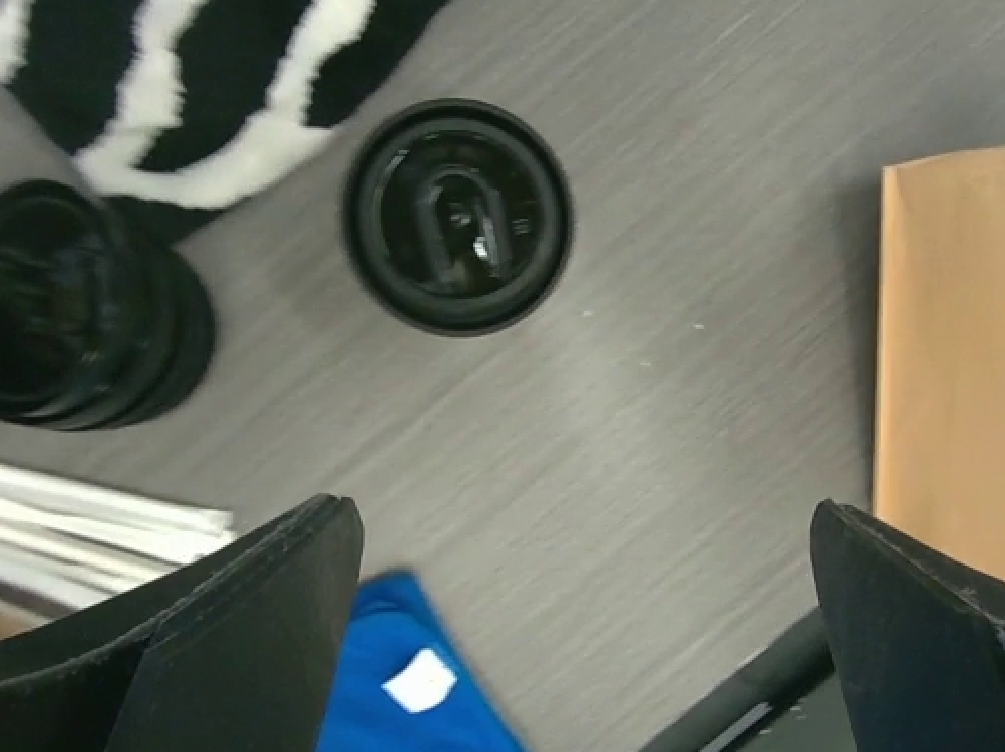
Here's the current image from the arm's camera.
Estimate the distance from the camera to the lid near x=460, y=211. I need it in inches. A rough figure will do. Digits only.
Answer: 11
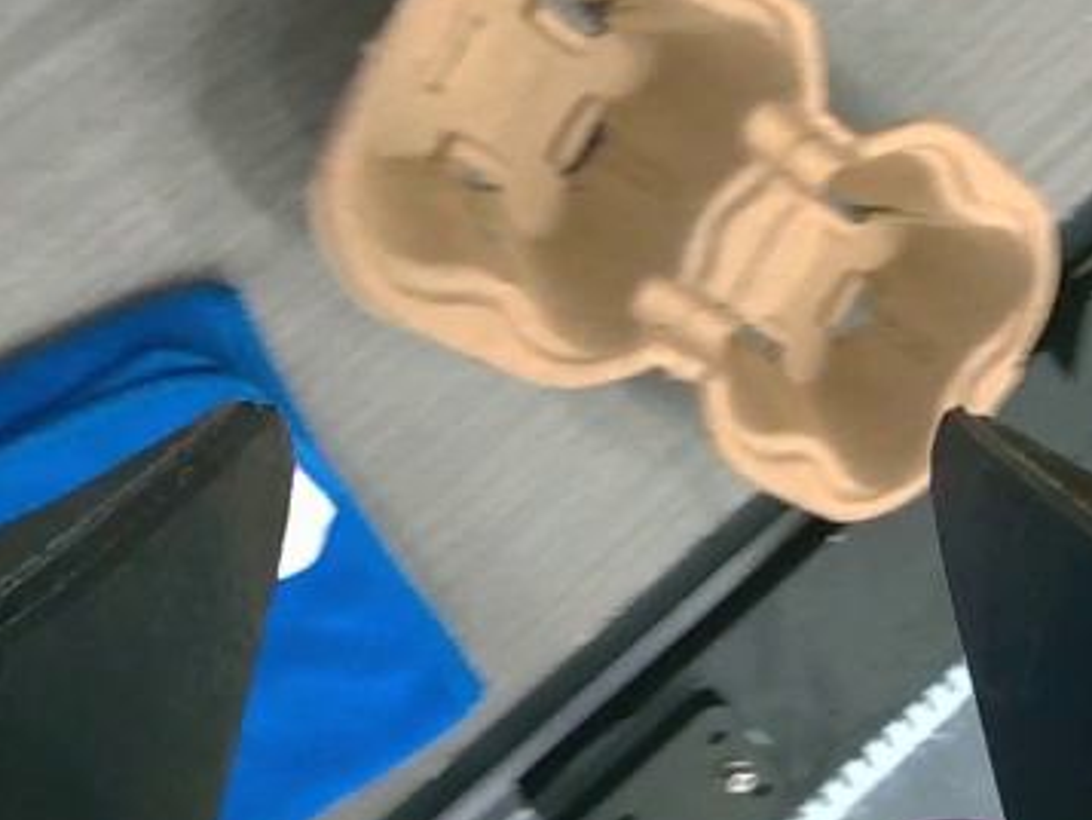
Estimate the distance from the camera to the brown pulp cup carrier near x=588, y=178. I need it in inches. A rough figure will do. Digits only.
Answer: 12
